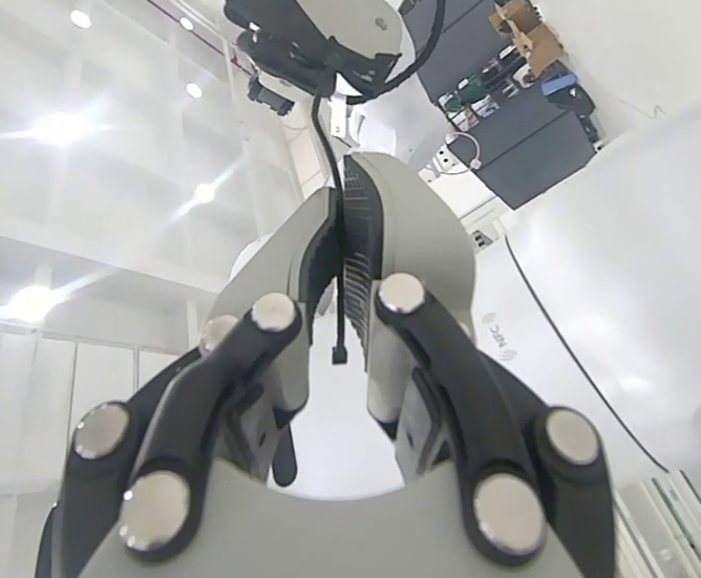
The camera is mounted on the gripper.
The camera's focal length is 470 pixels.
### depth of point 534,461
0.075 m

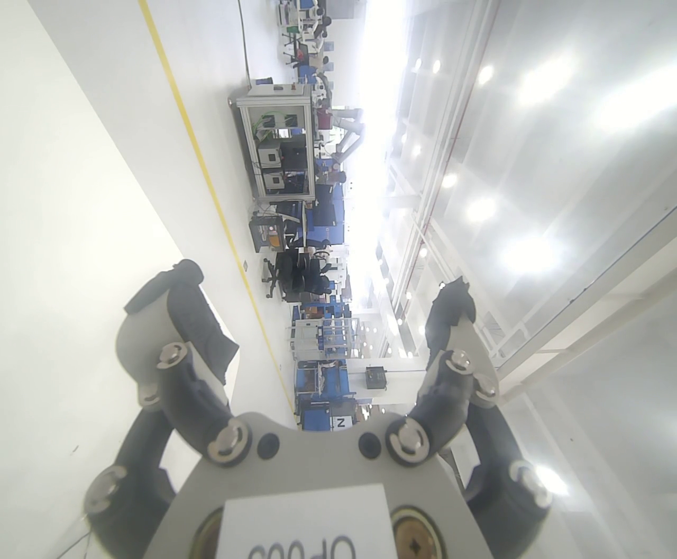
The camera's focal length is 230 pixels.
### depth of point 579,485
3.589 m

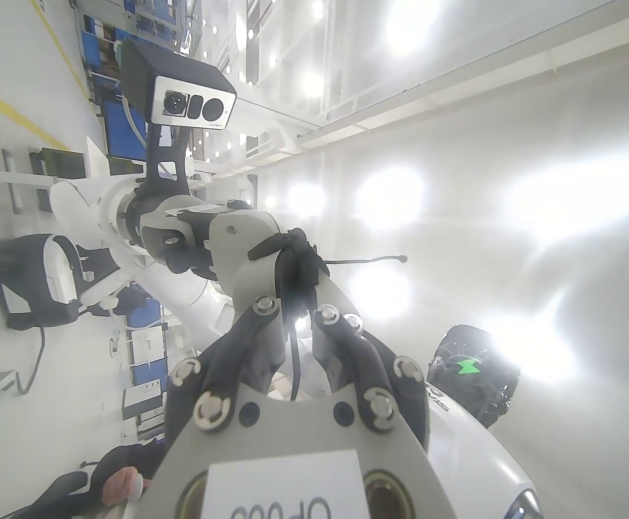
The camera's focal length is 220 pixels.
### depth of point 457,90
3.090 m

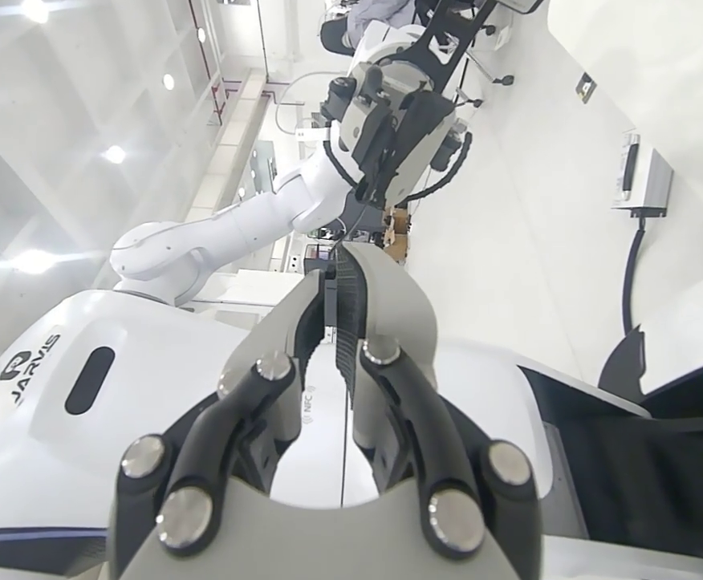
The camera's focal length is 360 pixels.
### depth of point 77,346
0.361 m

